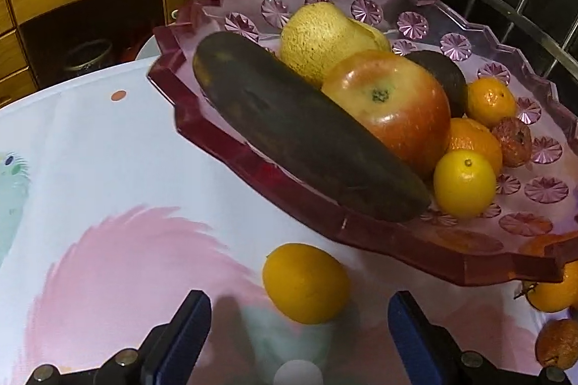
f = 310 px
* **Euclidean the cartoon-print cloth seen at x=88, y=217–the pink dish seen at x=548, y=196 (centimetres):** 25.4
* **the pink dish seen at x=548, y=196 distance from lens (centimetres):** 13.0
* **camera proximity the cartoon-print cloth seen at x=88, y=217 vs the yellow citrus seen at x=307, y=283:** yellow citrus
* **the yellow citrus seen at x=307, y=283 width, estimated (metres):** 0.036
